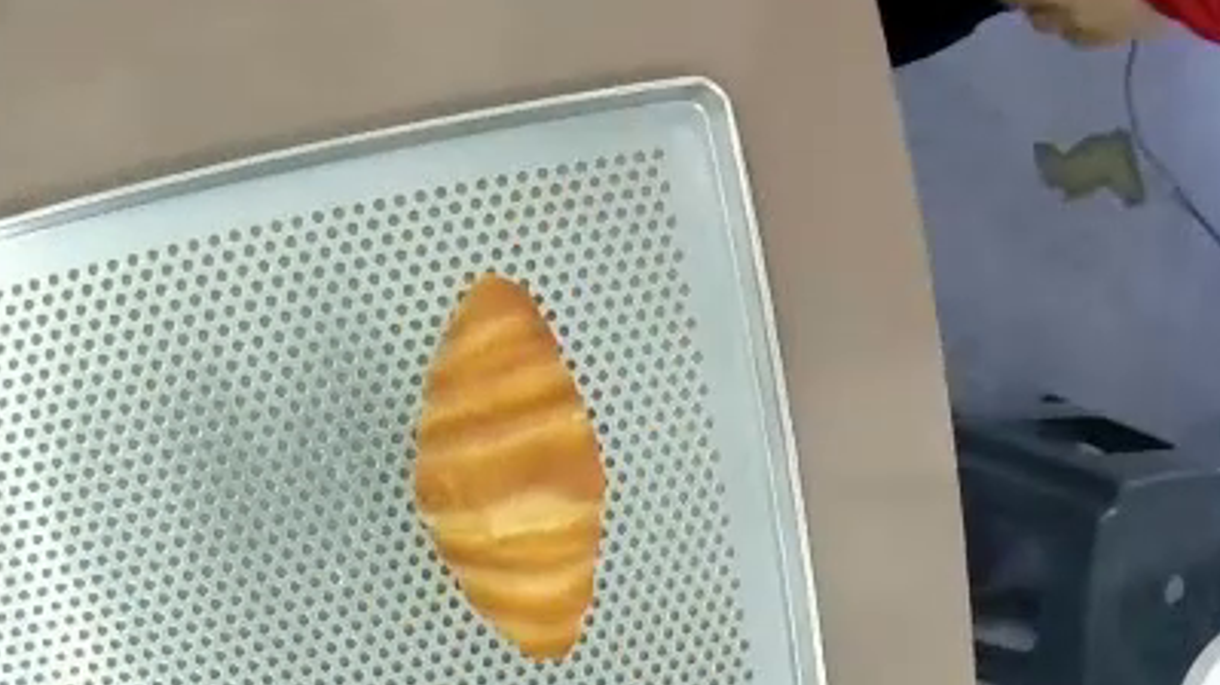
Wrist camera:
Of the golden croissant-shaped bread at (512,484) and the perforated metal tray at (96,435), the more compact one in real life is the golden croissant-shaped bread.
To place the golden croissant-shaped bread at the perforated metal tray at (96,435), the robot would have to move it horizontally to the left in the image.
